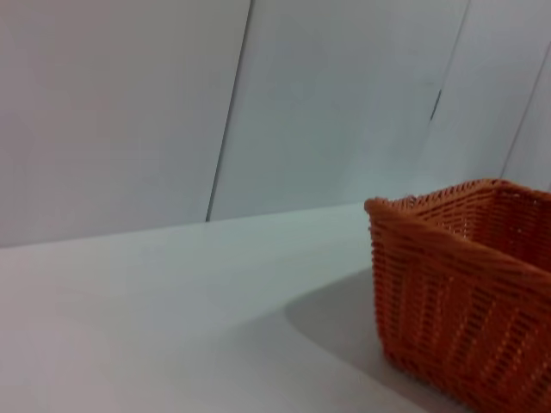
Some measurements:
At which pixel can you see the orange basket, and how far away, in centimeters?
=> [465, 293], 29.8 centimetres
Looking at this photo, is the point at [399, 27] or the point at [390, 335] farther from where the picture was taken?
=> the point at [399, 27]
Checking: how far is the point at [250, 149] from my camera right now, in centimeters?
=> 50.0 centimetres
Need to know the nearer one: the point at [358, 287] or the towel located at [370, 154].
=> no towel in this image
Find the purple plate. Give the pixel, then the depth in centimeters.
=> not found
